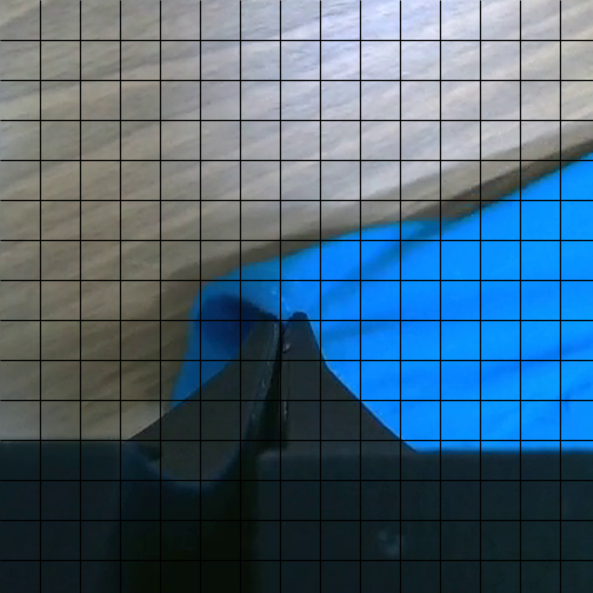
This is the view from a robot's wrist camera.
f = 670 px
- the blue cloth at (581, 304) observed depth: 19.5 cm.
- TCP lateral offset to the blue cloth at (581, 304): Right 8.5 cm.
